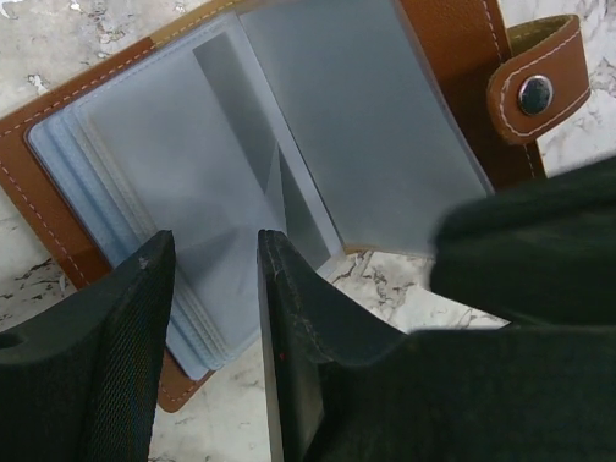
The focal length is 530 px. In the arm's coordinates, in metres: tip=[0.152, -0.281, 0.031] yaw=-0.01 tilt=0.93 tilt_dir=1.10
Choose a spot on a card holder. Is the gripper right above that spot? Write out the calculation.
Card holder: at (392, 76)
Where the gripper would land: (195, 234)
Error right in the image ≈ 0.025 m
Error up in the image ≈ 0.043 m
Image right, in the arm's axes = (cos(yaw), sin(yaw)) = (cos(-0.01), sin(-0.01)) = (1.000, -0.010)
Image up, in the arm's axes = (-sin(yaw), cos(yaw)) = (0.010, 1.000)
Move = error right · image right + error up · image up = 0.025 · (1.000, -0.010) + 0.043 · (0.010, 1.000) = (0.025, 0.043) m
New position = tip + move = (0.152, -0.281) + (0.025, 0.043) = (0.177, -0.238) m
Distance to move = √(0.025² + 0.043²) = 0.050 m
Lined up (within 0.02 m)? 0.050 ≥ 0.02, so no
